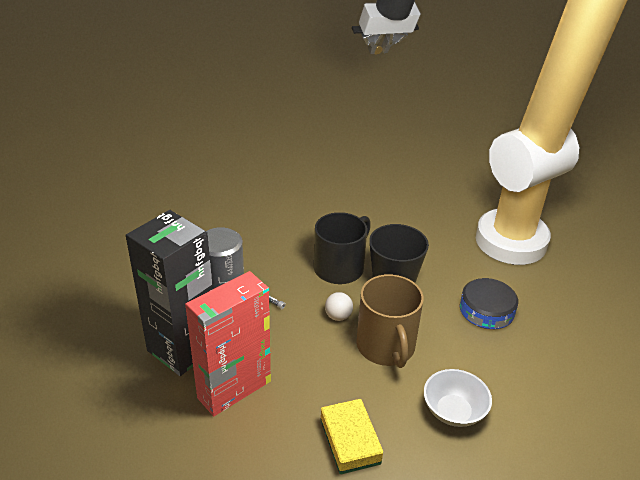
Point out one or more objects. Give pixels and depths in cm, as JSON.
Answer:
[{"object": "mug", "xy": [386, 330], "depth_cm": 94.9}]

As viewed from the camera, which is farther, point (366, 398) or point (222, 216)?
point (222, 216)

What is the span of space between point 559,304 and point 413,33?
1.08m

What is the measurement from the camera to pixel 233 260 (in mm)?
1003

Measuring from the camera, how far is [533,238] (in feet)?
3.86

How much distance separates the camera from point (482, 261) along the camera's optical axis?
1179mm

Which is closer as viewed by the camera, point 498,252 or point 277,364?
point 277,364

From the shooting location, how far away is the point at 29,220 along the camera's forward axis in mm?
1230

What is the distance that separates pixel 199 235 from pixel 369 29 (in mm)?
615

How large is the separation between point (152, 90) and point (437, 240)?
803 mm

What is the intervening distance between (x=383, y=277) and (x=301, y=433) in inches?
9.76

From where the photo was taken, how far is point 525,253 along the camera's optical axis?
1155mm

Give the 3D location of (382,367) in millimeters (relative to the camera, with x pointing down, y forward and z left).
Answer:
(181, 990, -89)

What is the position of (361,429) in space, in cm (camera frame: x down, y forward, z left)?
(23.8, 87.5, -5.2)

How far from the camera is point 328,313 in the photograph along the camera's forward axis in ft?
3.42

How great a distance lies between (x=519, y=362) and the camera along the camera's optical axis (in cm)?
100.5

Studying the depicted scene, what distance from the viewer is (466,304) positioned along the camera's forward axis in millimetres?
1053

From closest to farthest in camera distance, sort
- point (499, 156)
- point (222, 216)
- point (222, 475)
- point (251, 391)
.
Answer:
point (222, 475), point (251, 391), point (499, 156), point (222, 216)
